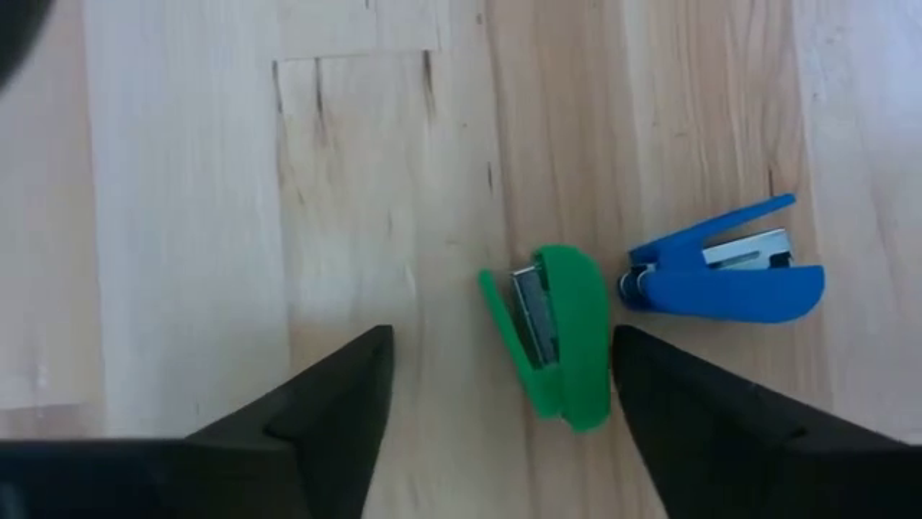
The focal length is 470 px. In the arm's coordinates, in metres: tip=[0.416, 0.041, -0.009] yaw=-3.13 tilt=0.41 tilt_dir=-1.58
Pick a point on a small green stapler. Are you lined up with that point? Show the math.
Small green stapler: pixel (555, 335)
Where the gripper would land: (507, 345)
Offset right in the image ≈ 0.010 m
Offset up in the image ≈ 0.004 m
Image right, in the arm's axes = (cos(yaw), sin(yaw)) = (cos(-3.13), sin(-3.13)) = (-1.000, -0.012)
Image up, in the arm's axes = (-sin(yaw), cos(yaw)) = (0.012, -1.000)
Move = offset right · image right + offset up · image up = 0.010 · (-1.000, -0.012) + 0.004 · (0.012, -1.000) = (-0.010, -0.004) m
Target = tip + move = (0.416, 0.041) + (-0.010, -0.004) = (0.406, 0.037) m
Distance to move = √((-0.010)² + (-0.004)²) = 0.011 m
Lined up (within 0.02 m)? 0.011 < 0.02, so yes
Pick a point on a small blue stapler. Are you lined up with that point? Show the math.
Small blue stapler: pixel (728, 274)
Where the gripper would land: (507, 345)
Offset right in the image ≈ 0.047 m
Offset up in the image ≈ 0.016 m
Image right, in the arm's axes = (cos(yaw), sin(yaw)) = (cos(-3.13), sin(-3.13)) = (-1.000, -0.012)
Image up, in the arm's axes = (-sin(yaw), cos(yaw)) = (0.012, -1.000)
Move = offset right · image right + offset up · image up = 0.047 · (-1.000, -0.012) + 0.016 · (0.012, -1.000) = (-0.047, -0.017) m
Target = tip + move = (0.416, 0.041) + (-0.047, -0.017) = (0.369, 0.024) m
Distance to move = √((-0.047)² + (-0.017)²) = 0.050 m
Lined up (within 0.02 m)? 0.050 ≥ 0.02, so no
